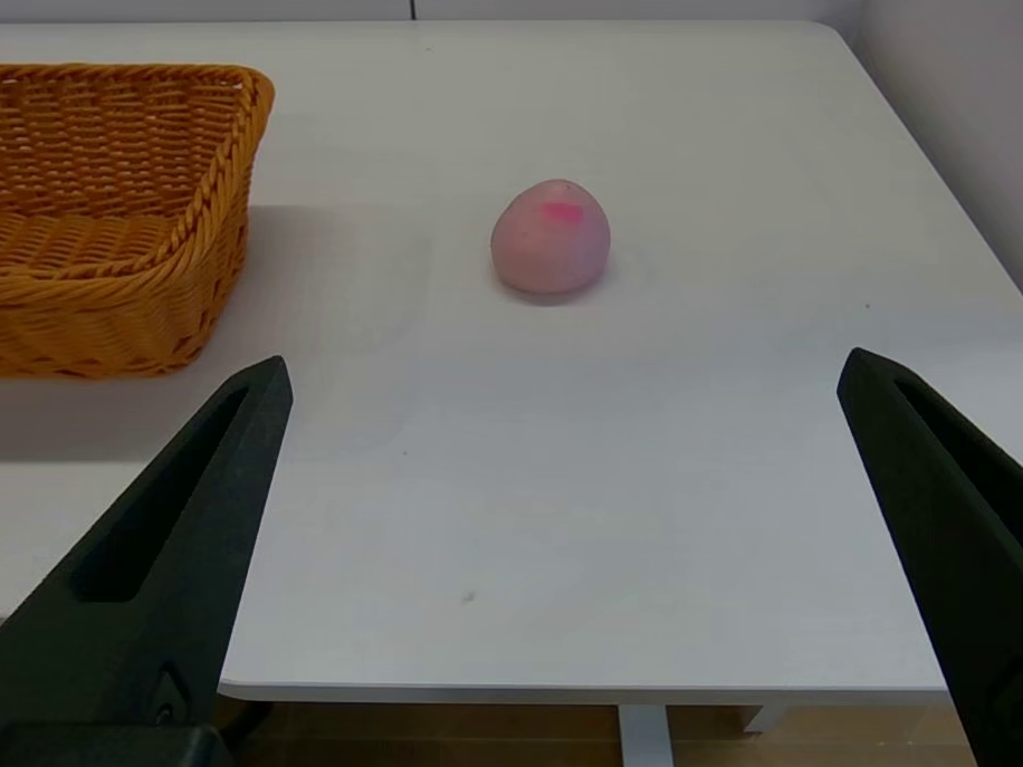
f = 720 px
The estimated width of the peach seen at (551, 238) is 6 cm.
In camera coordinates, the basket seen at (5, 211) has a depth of 43 cm.
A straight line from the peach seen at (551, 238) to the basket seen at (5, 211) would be 33 cm long.
